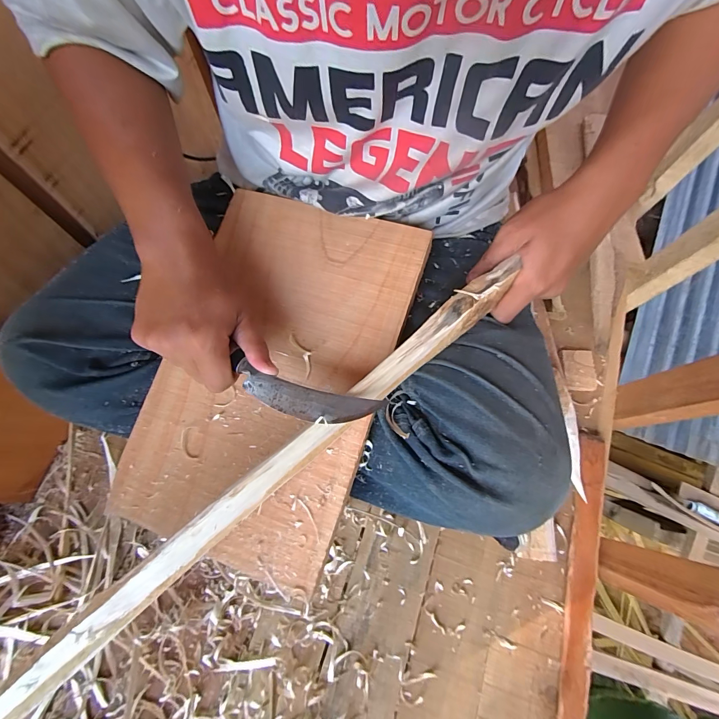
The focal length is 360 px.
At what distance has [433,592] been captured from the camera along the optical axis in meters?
0.429

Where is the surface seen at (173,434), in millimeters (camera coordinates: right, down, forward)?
(-166, 67, 318)

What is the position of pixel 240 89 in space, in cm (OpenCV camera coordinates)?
(-8.2, -18.8, 24.7)

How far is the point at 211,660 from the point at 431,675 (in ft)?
0.820

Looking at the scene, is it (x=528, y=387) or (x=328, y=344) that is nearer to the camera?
(x=528, y=387)

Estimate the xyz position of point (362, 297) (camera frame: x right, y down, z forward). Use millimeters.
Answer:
(3, -57, 323)

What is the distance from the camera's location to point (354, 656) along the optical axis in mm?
407

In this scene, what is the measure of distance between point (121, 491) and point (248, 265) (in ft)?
0.760

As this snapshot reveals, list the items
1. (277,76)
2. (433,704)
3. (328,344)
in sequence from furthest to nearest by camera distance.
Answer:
(433,704)
(328,344)
(277,76)

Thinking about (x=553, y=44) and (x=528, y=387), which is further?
(x=528, y=387)

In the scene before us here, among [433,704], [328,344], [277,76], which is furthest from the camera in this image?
[433,704]

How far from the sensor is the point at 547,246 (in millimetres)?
290

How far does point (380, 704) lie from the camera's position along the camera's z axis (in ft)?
1.299

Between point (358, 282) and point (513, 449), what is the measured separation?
0.189 m

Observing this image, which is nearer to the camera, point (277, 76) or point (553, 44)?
point (553, 44)

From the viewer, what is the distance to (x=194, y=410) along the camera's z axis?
0.319 m

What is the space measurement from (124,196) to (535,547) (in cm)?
54.9

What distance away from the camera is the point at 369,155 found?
0.975 feet

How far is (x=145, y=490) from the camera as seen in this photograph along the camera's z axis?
12.23 inches

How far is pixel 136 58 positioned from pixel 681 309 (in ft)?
5.470

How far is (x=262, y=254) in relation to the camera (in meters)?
0.342

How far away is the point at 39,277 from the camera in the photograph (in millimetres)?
393

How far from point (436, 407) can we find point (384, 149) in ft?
0.699
